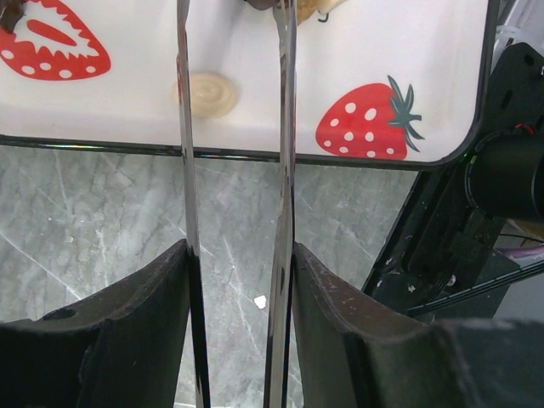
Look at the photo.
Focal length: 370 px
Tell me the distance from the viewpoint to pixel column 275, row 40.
Maybe 23.8 cm.

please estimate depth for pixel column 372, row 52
It's roughly 25.9 cm from the lens.

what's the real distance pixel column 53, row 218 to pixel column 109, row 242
My estimate is 3.6 cm.

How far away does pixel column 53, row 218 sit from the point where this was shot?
About 21.7 cm.

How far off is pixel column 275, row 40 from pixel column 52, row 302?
About 21.9 cm apart.

